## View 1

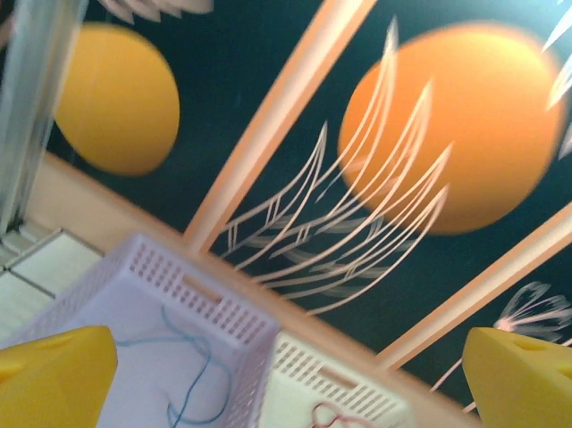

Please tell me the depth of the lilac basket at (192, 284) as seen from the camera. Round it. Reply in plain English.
It's 52 cm away.
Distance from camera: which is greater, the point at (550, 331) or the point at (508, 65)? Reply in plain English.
Probably the point at (550, 331).
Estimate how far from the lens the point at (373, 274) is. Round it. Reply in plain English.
I'd estimate 48 cm.
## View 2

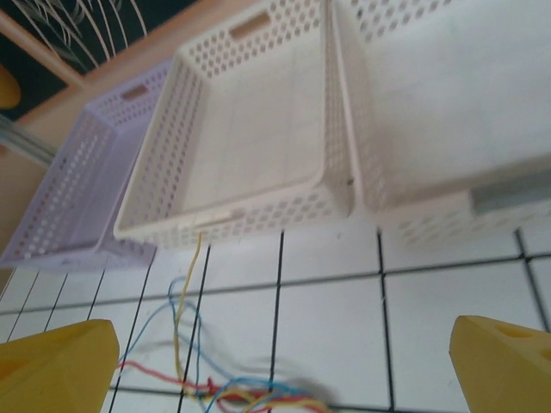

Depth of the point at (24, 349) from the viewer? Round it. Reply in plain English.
About 7 cm from the camera.
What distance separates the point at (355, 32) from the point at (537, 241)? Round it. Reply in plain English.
Roughly 29 cm.
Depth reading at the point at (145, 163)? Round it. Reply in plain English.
I'd say 43 cm.
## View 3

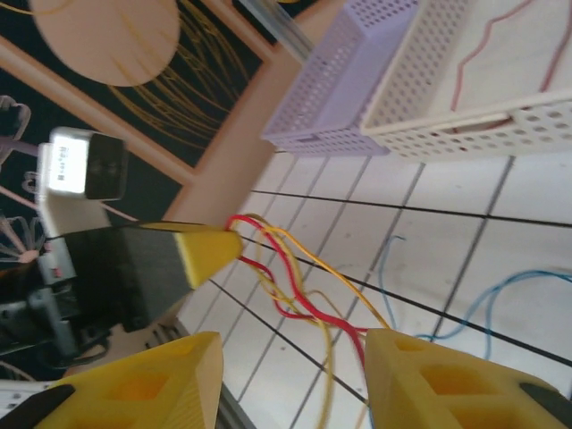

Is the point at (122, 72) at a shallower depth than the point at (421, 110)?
no
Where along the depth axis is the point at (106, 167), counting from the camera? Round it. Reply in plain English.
Estimated at 22 cm.
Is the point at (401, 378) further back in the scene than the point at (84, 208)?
no
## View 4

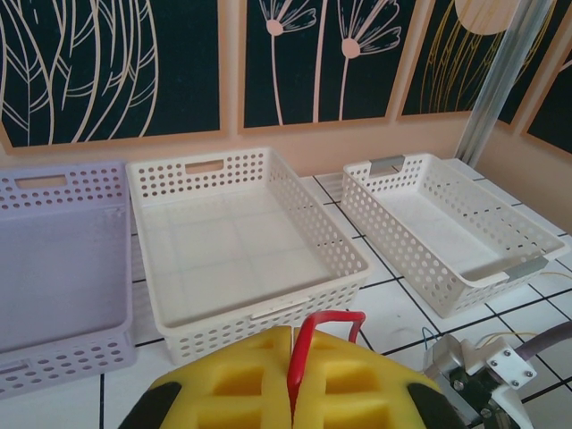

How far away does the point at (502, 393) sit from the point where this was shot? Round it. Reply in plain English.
Roughly 20 cm from the viewpoint.
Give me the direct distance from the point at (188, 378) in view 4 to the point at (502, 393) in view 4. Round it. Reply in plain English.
I get 21 cm.
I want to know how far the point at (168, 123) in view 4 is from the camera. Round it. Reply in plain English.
Close to 58 cm.
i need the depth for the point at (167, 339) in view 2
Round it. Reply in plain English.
Roughly 37 cm from the viewpoint.
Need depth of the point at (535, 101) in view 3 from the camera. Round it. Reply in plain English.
It's about 25 cm away.
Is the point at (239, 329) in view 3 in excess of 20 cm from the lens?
yes
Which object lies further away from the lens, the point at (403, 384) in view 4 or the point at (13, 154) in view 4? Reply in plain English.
I think the point at (13, 154) in view 4.
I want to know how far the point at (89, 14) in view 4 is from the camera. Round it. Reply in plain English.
It's about 45 cm away.
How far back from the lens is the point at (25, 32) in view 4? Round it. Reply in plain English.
About 44 cm from the camera.
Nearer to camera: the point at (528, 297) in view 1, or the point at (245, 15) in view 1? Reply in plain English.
The nearer one is the point at (245, 15) in view 1.
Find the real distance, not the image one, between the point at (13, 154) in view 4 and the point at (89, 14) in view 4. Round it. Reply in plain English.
Estimated: 23 cm.
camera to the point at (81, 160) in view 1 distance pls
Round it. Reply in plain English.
The camera is 47 cm from the point at (81, 160) in view 1.
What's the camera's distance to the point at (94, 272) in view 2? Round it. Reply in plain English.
It's 50 cm away.
